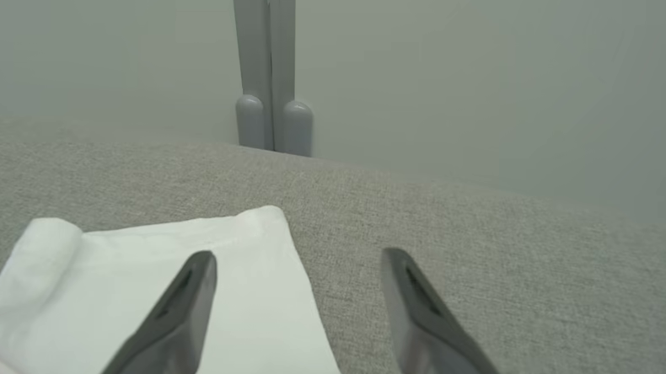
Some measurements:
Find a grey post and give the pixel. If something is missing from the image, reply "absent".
column 262, row 36

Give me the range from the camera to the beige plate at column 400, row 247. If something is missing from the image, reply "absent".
absent

